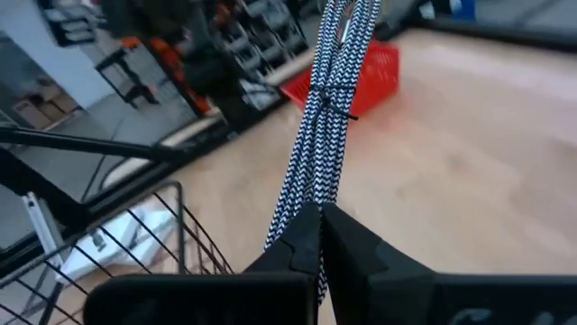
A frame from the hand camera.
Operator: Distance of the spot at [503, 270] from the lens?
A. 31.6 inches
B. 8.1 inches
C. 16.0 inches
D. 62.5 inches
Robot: B
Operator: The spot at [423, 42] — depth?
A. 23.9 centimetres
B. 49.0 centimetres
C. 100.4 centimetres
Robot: B
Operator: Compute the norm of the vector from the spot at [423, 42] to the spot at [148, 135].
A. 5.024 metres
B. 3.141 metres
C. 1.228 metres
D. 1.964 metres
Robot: B
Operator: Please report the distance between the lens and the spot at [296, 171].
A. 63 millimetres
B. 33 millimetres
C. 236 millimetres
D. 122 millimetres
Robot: D
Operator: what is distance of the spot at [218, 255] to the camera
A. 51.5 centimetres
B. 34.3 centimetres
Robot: B
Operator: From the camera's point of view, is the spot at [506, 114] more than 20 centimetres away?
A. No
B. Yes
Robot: B
